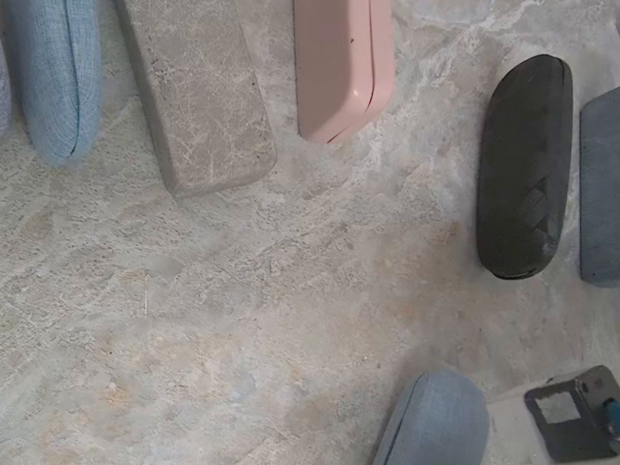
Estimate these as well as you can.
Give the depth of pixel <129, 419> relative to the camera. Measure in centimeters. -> Pixel <129, 419> sits about 24 cm away.
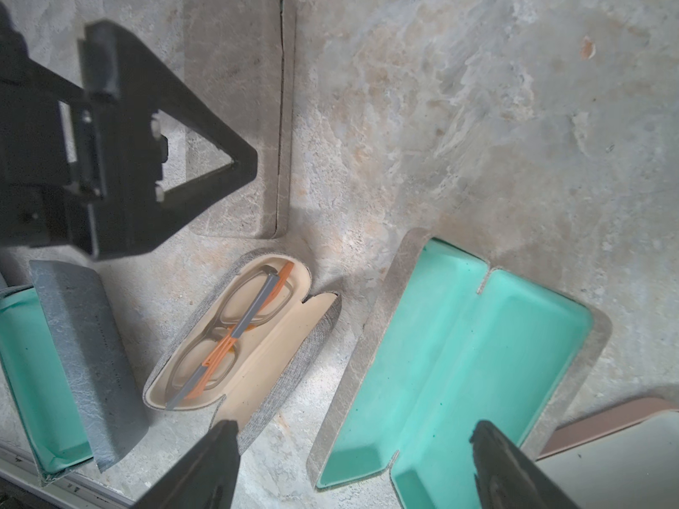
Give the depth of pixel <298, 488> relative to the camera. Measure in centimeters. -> Pixel <298, 488> sits about 24 cm away.
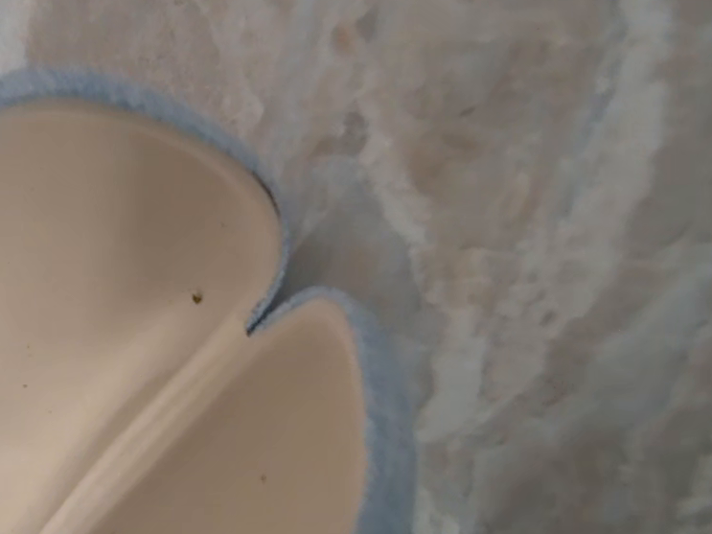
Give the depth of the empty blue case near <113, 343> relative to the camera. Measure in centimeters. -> The empty blue case near <113, 343> sits about 13 cm away.
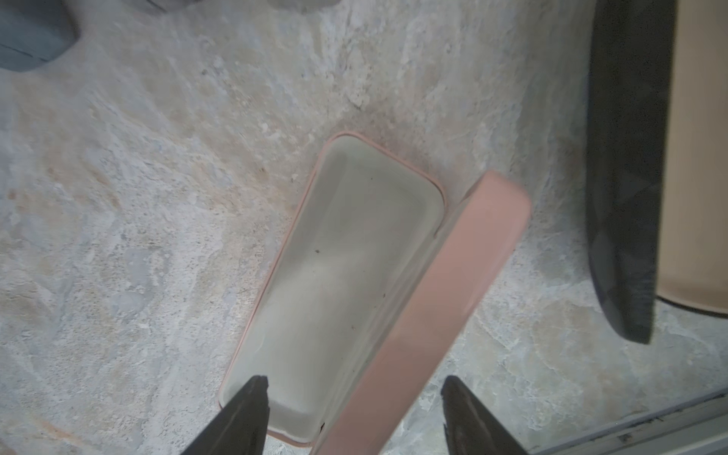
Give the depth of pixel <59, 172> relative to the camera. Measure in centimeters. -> Pixel <59, 172> sits about 14 cm away.
